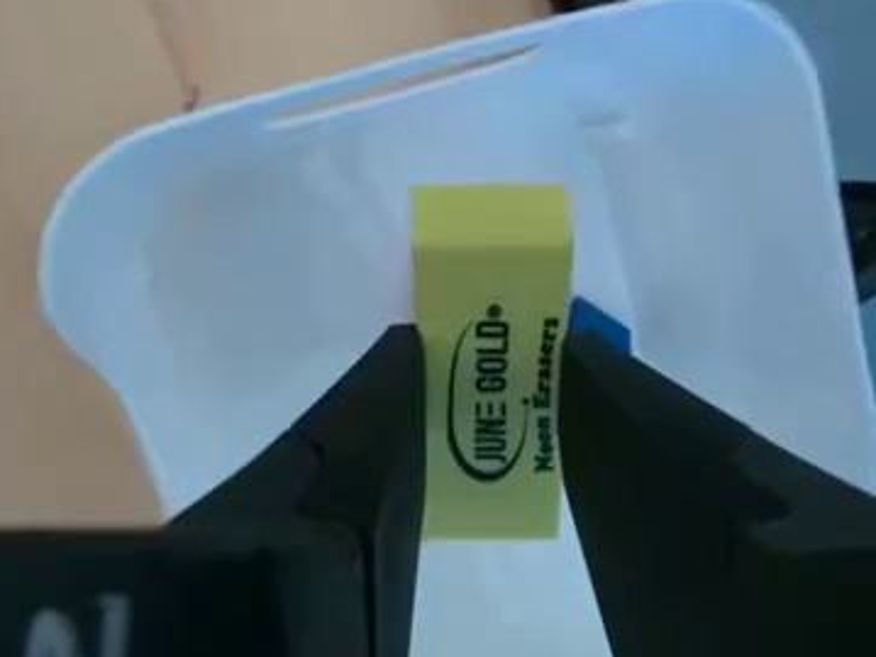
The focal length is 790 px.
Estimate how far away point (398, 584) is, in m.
0.091
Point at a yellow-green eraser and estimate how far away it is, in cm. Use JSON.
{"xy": [491, 230], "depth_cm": 9.8}
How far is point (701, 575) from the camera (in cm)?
6.2
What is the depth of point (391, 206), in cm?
20.7
